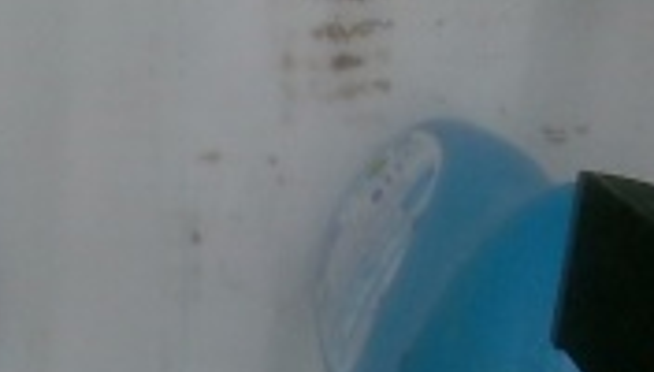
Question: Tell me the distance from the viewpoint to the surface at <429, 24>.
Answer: 298 mm

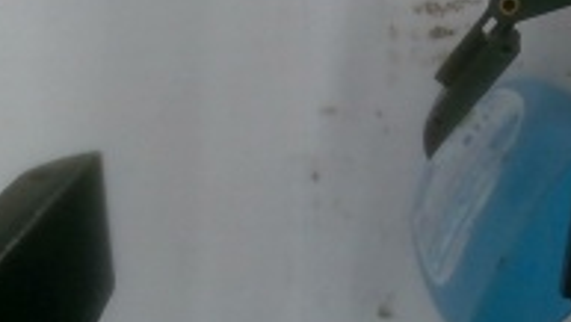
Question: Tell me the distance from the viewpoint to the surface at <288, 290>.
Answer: 316 mm

